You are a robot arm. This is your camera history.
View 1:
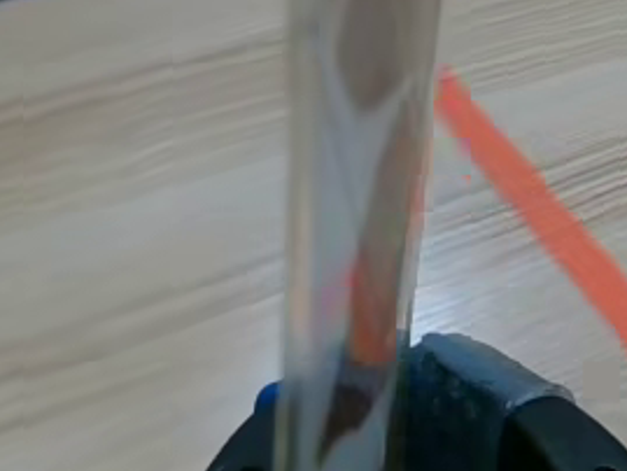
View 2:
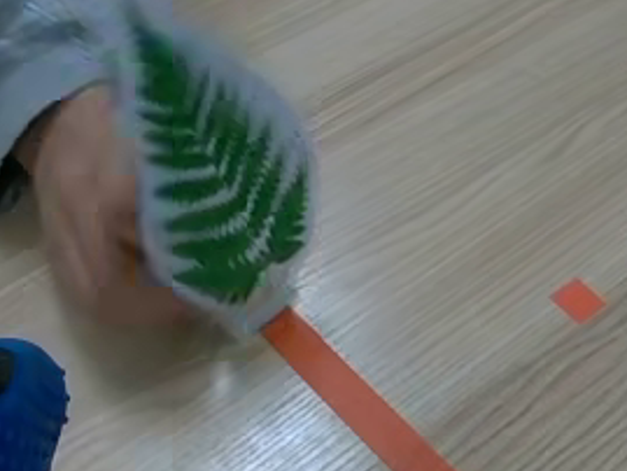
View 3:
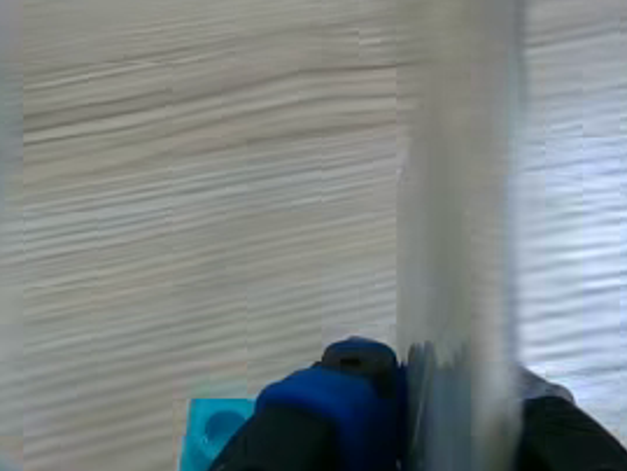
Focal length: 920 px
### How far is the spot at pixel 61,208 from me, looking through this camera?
8.5 inches

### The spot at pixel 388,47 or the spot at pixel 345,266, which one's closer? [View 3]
the spot at pixel 345,266

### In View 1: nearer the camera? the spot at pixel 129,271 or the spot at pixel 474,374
the spot at pixel 474,374

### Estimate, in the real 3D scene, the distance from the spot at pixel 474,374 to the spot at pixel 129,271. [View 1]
9.7 inches

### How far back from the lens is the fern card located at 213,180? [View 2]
13.6 inches

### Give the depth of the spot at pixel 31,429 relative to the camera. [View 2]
4.1 inches

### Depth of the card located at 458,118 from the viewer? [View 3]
8.9 inches

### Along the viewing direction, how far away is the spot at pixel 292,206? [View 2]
14.6 inches

